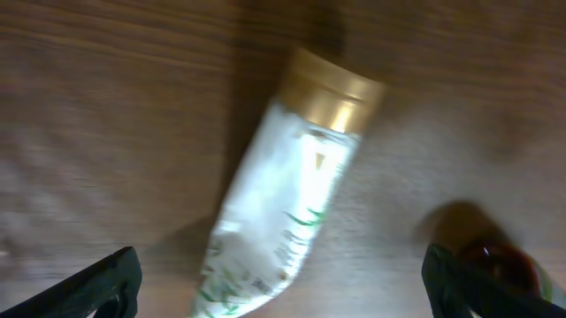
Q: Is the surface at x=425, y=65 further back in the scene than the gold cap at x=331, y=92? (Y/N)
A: Y
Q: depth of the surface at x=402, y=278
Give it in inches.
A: 10.7 in
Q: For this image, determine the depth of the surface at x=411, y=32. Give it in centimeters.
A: 16.3 cm
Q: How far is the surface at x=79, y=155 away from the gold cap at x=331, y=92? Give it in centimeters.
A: 14.8 cm
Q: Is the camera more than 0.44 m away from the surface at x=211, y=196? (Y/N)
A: N
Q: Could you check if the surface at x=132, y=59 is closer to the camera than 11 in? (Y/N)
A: Y
